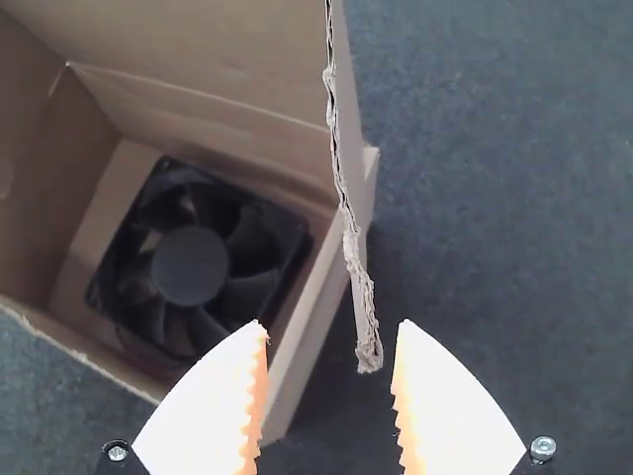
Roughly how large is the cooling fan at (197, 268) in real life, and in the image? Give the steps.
Actual size ≈ 9.3 cm
Edges: (157, 350), (238, 188)
Size in pixels = √((238 - 157)² + (350 - 188)²) = 181 px
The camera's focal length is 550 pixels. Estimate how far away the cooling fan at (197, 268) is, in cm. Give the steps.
Depth = focal length × actual size / size in pixels = 550 × 9.3 / 181 = 28.3 cm
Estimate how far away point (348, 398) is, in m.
0.272
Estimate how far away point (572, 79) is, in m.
0.320
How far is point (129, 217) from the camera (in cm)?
27.4
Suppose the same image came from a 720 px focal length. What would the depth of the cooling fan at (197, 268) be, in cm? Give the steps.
Depth = focal length × actual size / size in pixels = 720 × 9.3 / 181 = 37.0 cm
